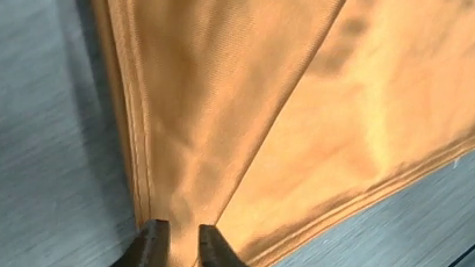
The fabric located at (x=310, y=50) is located 8.8 centimeters from the end effector's fingertips.
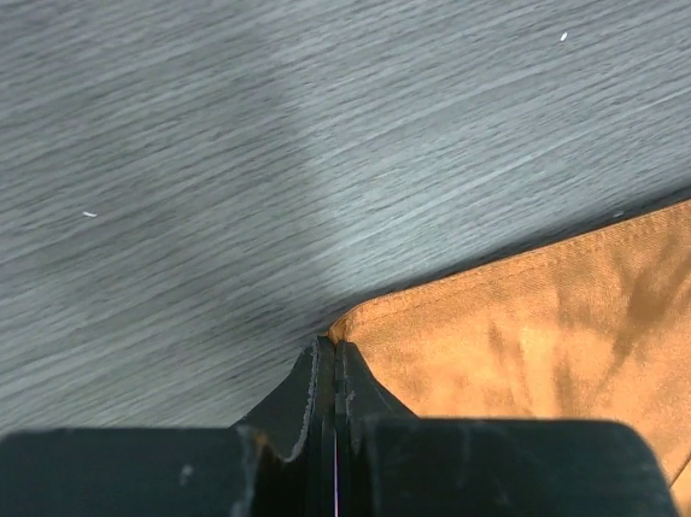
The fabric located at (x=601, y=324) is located 10.4 centimeters from the end effector's fingertips.
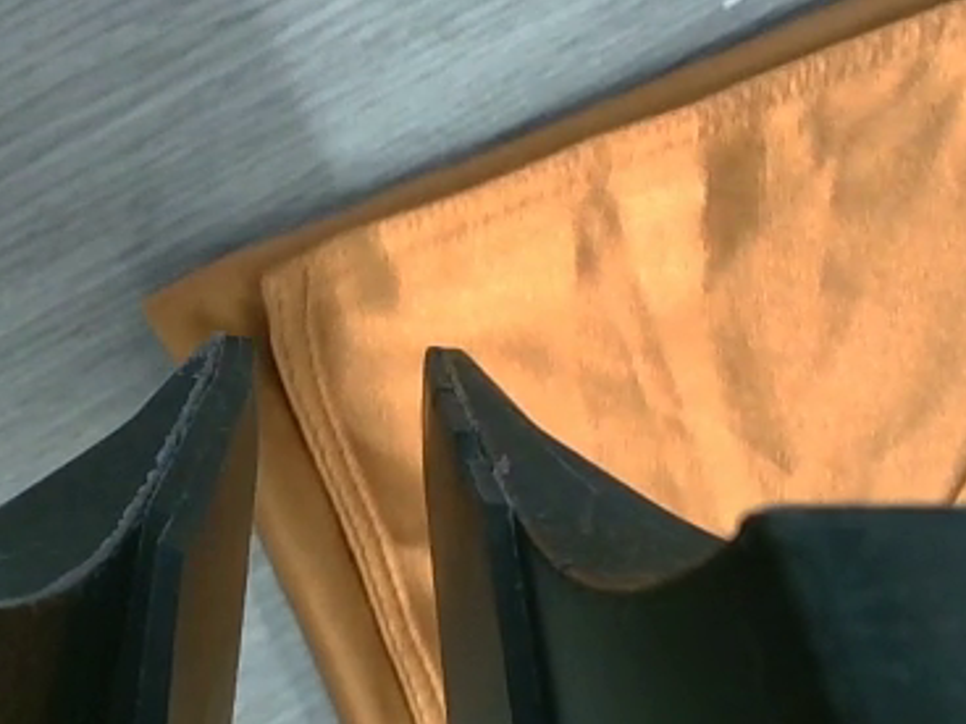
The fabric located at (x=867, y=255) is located 11.6 centimeters from the end effector's fingertips.
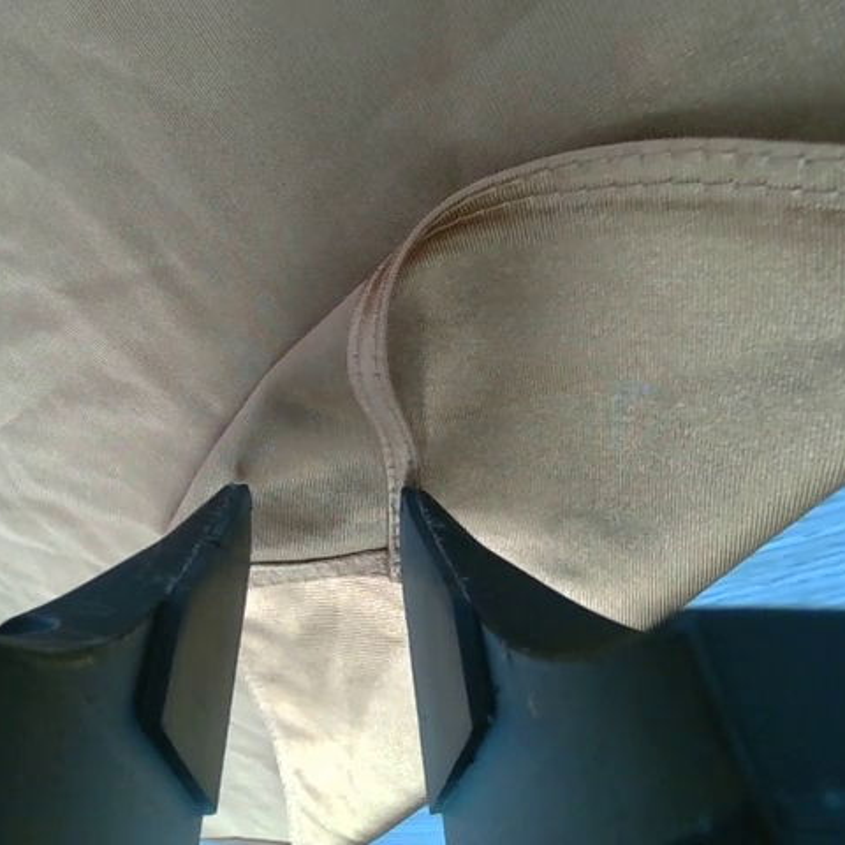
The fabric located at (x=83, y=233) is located 7.7 centimeters from the end effector's fingertips.
